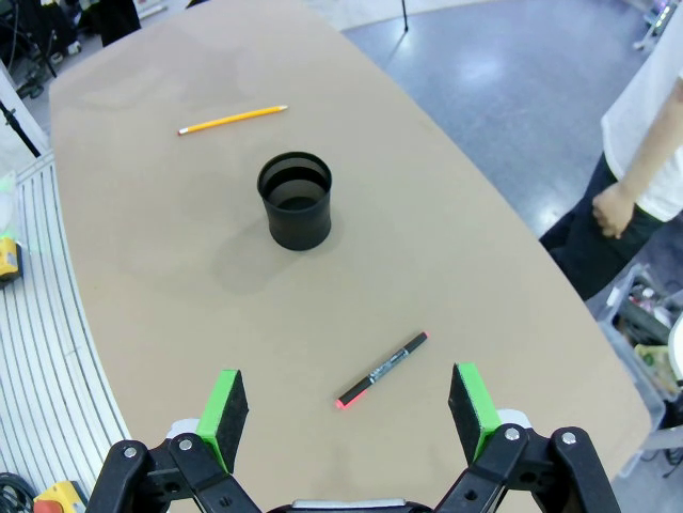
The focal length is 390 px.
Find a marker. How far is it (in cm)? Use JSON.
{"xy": [383, 369], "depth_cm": 42.8}
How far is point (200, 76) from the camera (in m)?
0.62
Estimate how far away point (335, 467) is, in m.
0.39
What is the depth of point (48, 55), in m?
2.00
